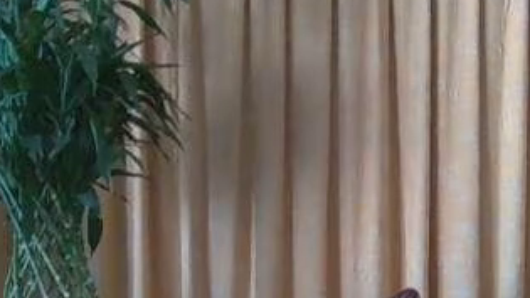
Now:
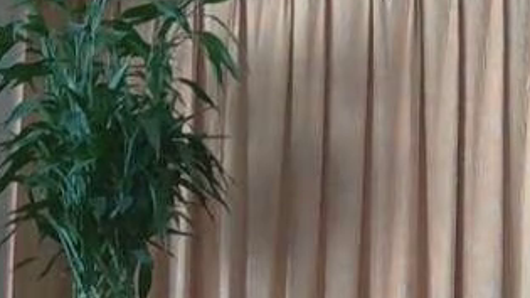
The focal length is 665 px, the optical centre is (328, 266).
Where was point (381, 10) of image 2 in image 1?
out of view
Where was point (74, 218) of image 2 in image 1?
[8, 160]
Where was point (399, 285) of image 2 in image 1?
[371, 224]
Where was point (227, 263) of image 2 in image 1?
[187, 206]
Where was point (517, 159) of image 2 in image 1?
[494, 85]
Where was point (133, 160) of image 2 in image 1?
[71, 93]
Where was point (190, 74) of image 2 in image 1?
out of view
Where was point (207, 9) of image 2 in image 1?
out of view
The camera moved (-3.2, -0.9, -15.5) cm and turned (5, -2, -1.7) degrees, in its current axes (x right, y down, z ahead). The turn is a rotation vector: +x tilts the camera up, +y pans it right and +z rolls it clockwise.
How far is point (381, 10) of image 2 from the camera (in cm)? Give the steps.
Match in image 1: out of view, so can't triangulate
Depth by eye ≈ 265.1 cm
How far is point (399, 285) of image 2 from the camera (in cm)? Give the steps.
Match in image 1: (371, 224)
Lens distortion: small
Corrected for the turn = (371, 224) rotated by (-5, 2, 1.7) degrees = (395, 284)
Disparity in x = 395 - 399 = -4 px, too small to triangulate
Depth by eye ≈ 257.5 cm
